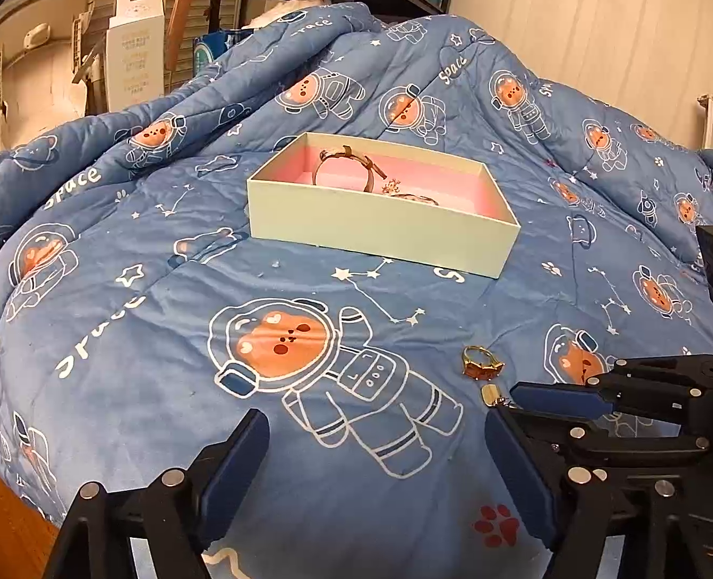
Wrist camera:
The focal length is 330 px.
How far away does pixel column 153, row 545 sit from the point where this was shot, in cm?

4.1 cm

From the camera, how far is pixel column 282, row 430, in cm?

12.8 cm

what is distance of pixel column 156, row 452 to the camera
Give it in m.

0.107 m

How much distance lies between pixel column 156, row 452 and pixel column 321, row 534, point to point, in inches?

3.0 in

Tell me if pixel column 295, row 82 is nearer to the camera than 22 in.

yes

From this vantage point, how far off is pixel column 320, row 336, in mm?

173 mm

